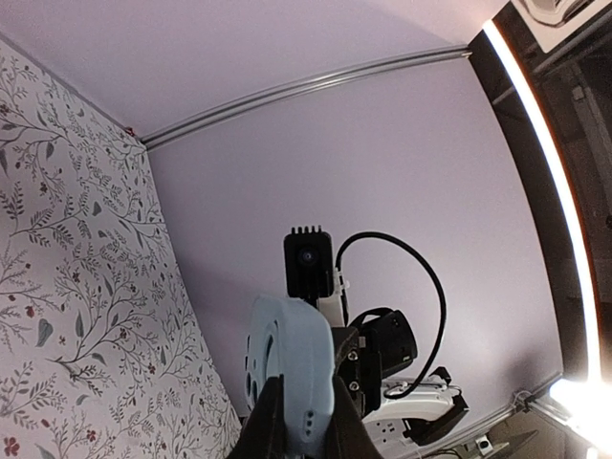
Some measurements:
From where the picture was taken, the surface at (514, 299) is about 75.8 cm away.
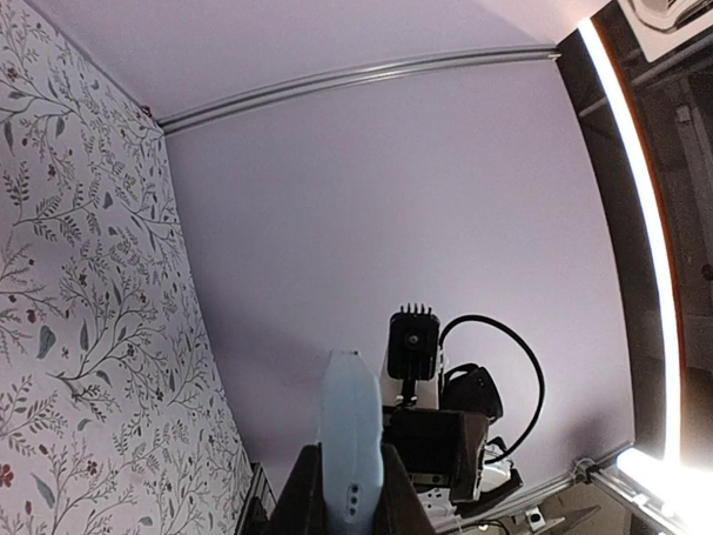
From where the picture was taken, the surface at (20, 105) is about 25.6 cm away.
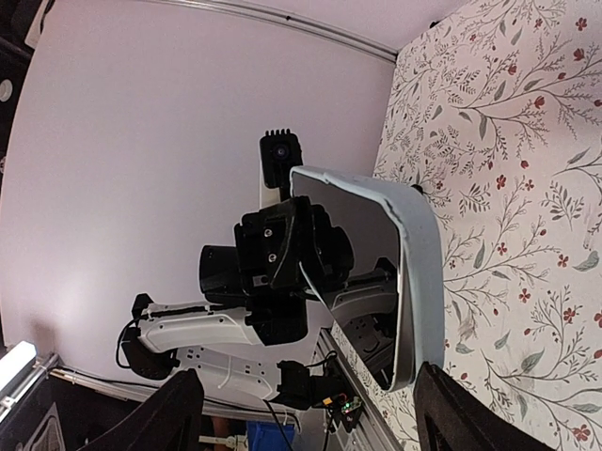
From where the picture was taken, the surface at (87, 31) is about 57.9 cm away.
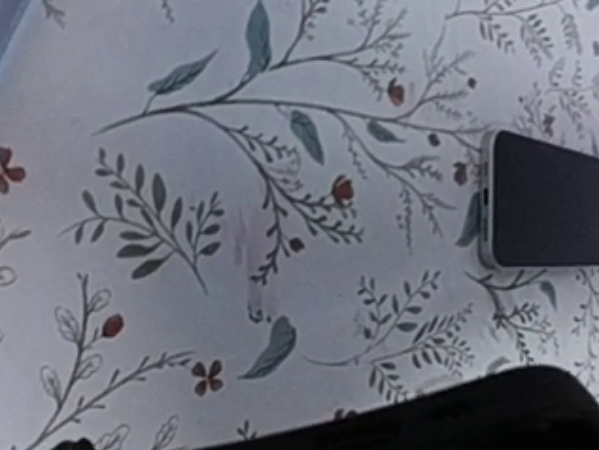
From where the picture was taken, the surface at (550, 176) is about 33.9 cm away.
